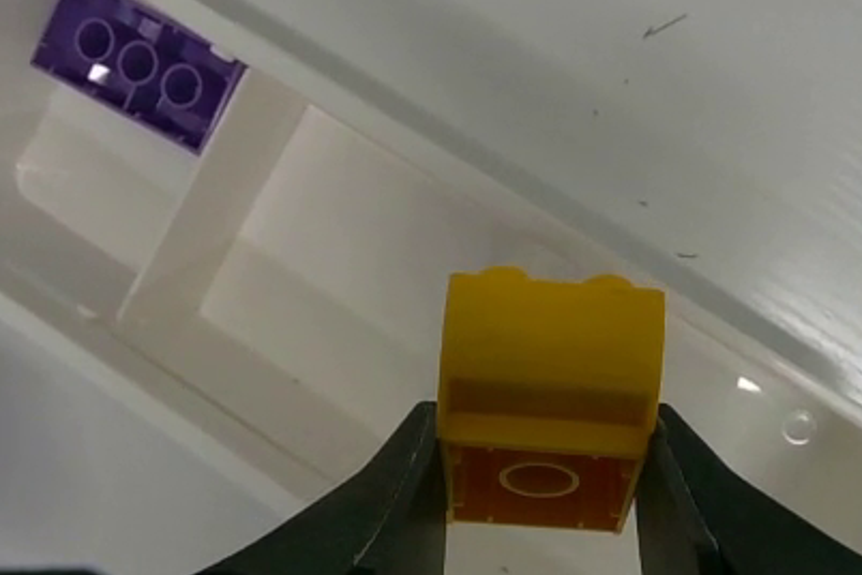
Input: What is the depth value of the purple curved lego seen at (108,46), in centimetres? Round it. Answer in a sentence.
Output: The distance from the camera to the purple curved lego seen at (108,46) is 25 cm.
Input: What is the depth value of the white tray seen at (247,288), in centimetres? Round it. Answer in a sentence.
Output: The distance from the camera to the white tray seen at (247,288) is 27 cm.
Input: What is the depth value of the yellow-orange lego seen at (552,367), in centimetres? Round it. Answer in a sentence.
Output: The distance from the camera to the yellow-orange lego seen at (552,367) is 12 cm.
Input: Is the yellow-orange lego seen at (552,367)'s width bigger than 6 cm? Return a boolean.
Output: false
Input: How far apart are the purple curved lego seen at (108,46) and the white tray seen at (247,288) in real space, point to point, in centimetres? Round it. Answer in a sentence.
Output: Going straight from the purple curved lego seen at (108,46) to the white tray seen at (247,288) covers 8 cm.
